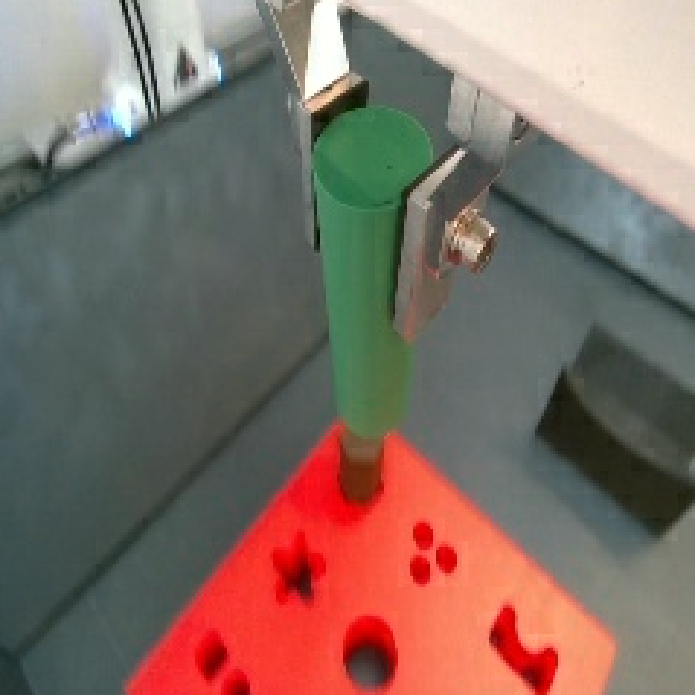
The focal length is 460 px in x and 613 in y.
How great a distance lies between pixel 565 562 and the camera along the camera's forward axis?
37.7 cm

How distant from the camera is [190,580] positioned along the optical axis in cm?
36.9

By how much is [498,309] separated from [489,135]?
444mm

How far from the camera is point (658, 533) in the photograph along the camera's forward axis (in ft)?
1.264

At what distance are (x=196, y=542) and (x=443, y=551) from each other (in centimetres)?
20.7

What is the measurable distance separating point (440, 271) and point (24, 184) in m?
0.752

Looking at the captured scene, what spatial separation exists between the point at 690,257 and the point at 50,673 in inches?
26.97

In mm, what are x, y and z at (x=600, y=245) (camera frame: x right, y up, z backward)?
(308, 93, -556)

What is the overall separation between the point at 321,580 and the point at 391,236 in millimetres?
251

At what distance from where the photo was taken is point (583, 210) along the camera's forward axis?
1.858 ft

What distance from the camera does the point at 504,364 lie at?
48.1 cm

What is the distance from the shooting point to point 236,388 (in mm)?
436

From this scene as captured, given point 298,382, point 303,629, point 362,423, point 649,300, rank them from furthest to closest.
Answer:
1. point 649,300
2. point 298,382
3. point 303,629
4. point 362,423

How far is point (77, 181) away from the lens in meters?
0.367

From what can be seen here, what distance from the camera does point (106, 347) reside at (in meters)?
0.374

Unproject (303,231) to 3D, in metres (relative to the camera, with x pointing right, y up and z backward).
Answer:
(-0.045, 0.091, -0.477)

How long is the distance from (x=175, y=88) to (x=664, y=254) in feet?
1.957

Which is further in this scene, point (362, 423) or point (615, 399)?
point (615, 399)

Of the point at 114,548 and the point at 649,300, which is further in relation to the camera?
the point at 649,300

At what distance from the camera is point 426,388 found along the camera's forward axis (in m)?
0.465

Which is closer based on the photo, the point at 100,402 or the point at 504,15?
the point at 504,15

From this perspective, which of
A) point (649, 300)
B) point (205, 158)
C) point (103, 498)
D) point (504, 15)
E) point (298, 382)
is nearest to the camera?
point (504, 15)

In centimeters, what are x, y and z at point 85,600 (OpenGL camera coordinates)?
(-21.2, -15.4, -36.0)
